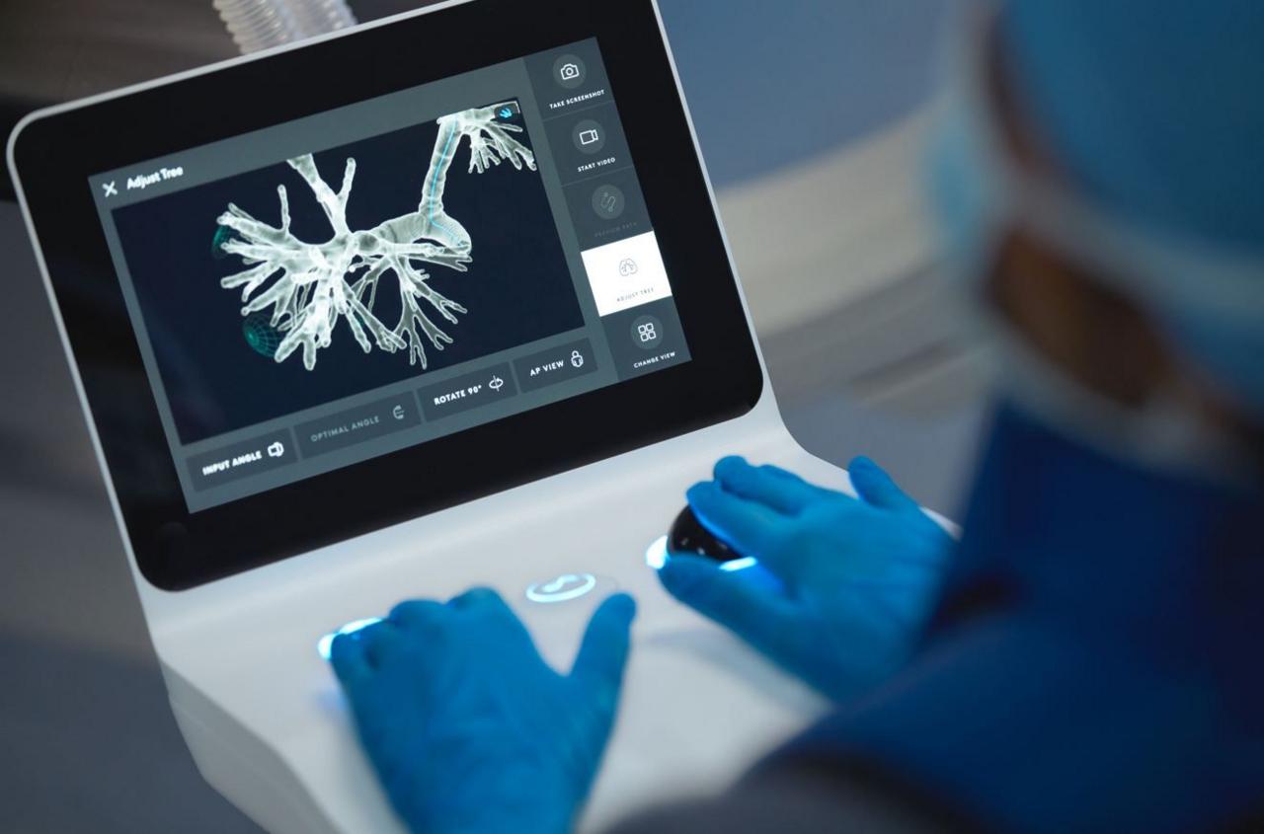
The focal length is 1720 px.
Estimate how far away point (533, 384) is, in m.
0.882
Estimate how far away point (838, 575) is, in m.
0.791
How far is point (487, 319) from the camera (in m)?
0.875
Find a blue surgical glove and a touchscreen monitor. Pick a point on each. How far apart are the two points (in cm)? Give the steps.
Blue surgical glove: at (816, 571), depth ≈ 80.1 cm
Touchscreen monitor: at (391, 271), depth ≈ 86.3 cm
Difference in the image plane ≈ 25.1 cm
Depth difference = 86.3 - 80.1 = 6.2 cm
Distance = √(difference in the image plane² + depth difference²) = √(25.1² + 6.2²) = 25.9 cm
